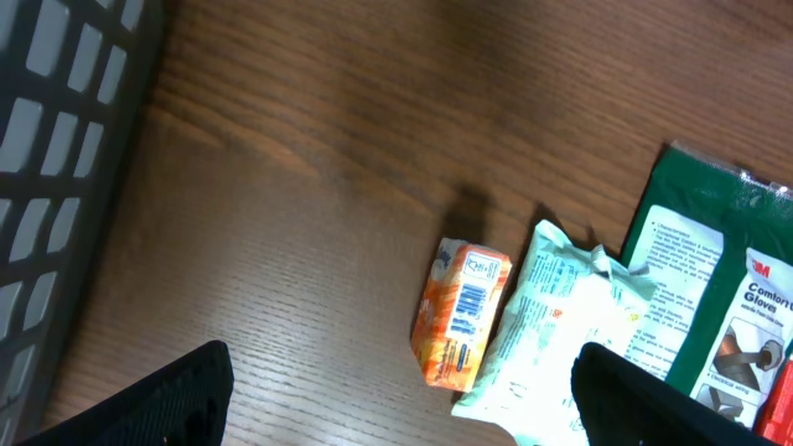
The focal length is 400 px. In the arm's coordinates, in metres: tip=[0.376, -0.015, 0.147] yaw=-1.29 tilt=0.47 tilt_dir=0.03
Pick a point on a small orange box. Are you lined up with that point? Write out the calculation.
Small orange box: at (468, 273)
Spot straight below the gripper: (366, 277)
Gap right in the picture ~ 0.049 m
Gap up in the picture ~ 0.009 m
Picture right, in the arm's axes = (cos(yaw), sin(yaw)) = (cos(-1.29), sin(-1.29)) = (0.277, -0.961)
Picture up, in the arm's axes = (-sin(yaw), cos(yaw)) = (0.961, 0.277)
Move = gap right * picture right + gap up * picture up = 0.049 * (0.277, -0.961) + 0.009 * (0.961, 0.277) = (0.022, -0.045) m
Goal = tip + move = (0.376, -0.015) + (0.022, -0.045) = (0.398, -0.060) m
Distance to move = sqrt(0.022**2 + (-0.045)**2) = 0.050 m
Lined up (within 0.02 m)? 0.050 >= 0.02, so no
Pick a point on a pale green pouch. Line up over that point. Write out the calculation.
Pale green pouch: at (579, 302)
Spot straight below the gripper: (366, 277)
Gap right in the picture ~ 0.122 m
Gap up in the picture ~ -0.012 m
Picture right, in the arm's axes = (cos(yaw), sin(yaw)) = (cos(-1.29), sin(-1.29)) = (0.277, -0.961)
Picture up, in the arm's axes = (-sin(yaw), cos(yaw)) = (0.961, 0.277)
Move = gap right * picture right + gap up * picture up = 0.122 * (0.277, -0.961) + (-0.012) * (0.961, 0.277) = (0.022, -0.121) m
Goal = tip + move = (0.376, -0.015) + (0.022, -0.121) = (0.398, -0.136) m
Distance to move = sqrt(0.022**2 + (-0.121)**2) = 0.123 m
Lined up before the move (within 0.02 m)? 0.123 >= 0.02, so no
